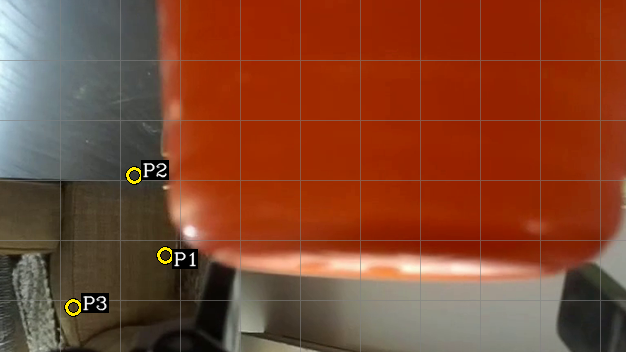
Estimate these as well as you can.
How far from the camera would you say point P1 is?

115.4 centimeters

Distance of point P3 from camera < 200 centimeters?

yes

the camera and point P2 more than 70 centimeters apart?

no

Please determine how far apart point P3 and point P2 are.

72.7 centimeters

